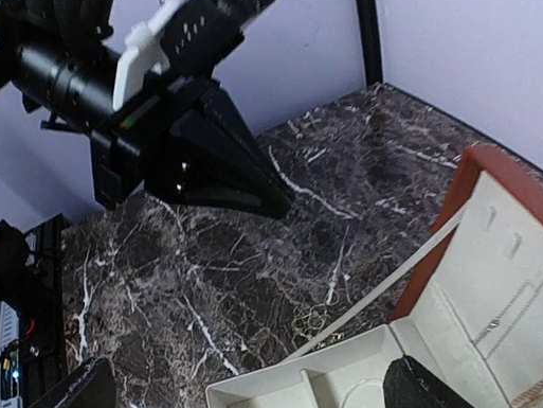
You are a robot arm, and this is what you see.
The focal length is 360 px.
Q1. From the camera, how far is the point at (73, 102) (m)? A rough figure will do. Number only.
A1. 0.18

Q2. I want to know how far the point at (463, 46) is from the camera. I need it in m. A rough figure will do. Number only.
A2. 0.51

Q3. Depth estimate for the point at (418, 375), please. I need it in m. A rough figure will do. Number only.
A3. 0.08

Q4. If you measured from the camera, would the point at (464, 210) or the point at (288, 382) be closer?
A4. point at (464, 210)

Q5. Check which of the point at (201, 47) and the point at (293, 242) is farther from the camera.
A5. point at (293, 242)

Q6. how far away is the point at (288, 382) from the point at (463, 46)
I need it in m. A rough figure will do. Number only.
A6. 0.56

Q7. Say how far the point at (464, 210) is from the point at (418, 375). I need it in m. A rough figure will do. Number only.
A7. 0.17

